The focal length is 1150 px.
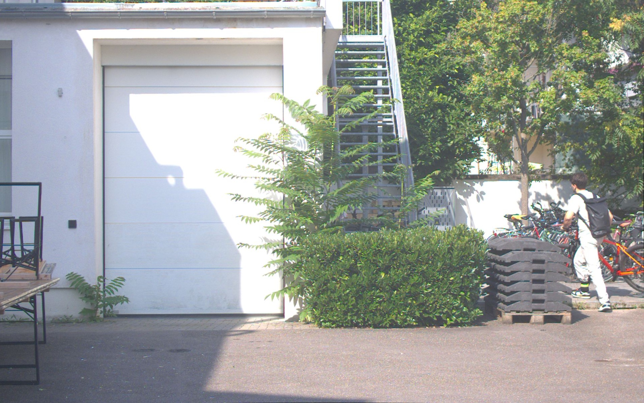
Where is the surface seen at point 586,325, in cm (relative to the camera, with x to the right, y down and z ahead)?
(311, 149, 1340)

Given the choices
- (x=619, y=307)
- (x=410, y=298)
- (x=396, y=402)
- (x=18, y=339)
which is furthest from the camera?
(x=619, y=307)

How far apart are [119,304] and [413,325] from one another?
13.1 feet

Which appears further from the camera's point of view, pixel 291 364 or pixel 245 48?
pixel 245 48

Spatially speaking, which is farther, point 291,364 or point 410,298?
point 410,298

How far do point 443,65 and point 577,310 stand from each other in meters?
13.3

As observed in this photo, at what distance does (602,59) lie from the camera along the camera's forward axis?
20.9 metres

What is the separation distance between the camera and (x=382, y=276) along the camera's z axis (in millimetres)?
12794

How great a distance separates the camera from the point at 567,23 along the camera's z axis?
2129cm

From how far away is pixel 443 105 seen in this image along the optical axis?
83.3 feet

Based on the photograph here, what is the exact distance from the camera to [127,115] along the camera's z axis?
51.1 ft

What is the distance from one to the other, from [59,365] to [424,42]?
57.0ft

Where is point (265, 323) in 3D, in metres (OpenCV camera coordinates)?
(-0.70, 1.61, 14.78)

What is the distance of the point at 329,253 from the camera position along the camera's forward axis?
42.3ft

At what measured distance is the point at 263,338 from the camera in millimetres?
12168

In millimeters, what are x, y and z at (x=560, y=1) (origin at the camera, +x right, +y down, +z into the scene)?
(4470, -3610, 21336)

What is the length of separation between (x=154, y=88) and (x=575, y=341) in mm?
6672

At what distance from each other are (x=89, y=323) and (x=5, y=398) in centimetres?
622

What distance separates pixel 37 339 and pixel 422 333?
4126 mm

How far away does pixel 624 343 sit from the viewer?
39.4ft

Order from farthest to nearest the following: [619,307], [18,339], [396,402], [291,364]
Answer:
[619,307] > [18,339] > [291,364] > [396,402]

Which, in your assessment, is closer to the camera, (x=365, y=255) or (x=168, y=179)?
(x=365, y=255)

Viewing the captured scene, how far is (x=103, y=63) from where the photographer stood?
48.8ft
